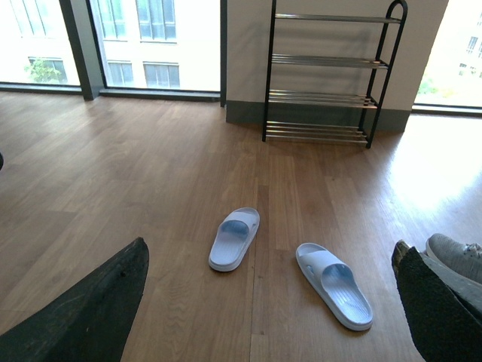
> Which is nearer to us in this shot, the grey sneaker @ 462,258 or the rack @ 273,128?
The grey sneaker.
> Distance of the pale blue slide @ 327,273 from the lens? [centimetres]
70 cm.
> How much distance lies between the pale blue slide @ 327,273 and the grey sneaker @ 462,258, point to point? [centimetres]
34 cm.
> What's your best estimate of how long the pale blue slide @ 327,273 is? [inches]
9 in.
